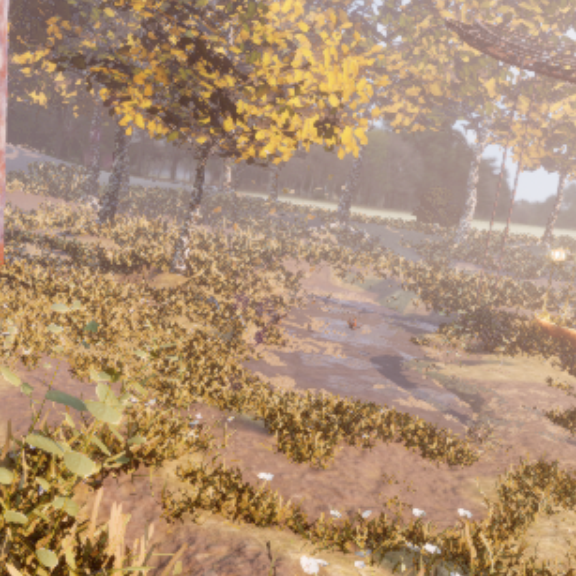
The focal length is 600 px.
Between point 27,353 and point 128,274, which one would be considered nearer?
point 27,353

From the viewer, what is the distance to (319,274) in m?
46.3

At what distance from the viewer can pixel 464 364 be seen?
2764 centimetres

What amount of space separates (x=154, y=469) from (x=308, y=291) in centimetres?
3170

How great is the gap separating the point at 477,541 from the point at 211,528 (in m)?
4.25

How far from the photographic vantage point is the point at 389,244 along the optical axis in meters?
70.4

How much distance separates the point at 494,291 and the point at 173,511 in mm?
37831

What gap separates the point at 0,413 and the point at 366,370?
14820mm

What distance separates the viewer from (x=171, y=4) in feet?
86.4

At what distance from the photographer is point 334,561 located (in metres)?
9.17

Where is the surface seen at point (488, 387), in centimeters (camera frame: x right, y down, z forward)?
(671, 331, 2348)

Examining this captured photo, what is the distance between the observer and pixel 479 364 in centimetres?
2774

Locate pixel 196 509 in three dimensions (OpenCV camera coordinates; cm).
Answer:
(-155, 351, 997)

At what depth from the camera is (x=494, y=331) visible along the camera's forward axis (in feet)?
112

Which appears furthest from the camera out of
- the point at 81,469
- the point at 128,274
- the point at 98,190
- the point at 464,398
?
the point at 98,190

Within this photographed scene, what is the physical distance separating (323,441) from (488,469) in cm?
401

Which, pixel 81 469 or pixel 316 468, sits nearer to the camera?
pixel 81 469

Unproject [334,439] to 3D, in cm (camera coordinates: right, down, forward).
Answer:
(88, 326, 1412)

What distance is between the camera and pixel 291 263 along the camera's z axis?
148ft

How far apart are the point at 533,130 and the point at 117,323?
60280 millimetres

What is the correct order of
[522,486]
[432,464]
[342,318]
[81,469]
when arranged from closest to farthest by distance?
1. [81,469]
2. [522,486]
3. [432,464]
4. [342,318]

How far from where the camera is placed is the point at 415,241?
243 feet

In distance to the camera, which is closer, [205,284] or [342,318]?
[205,284]
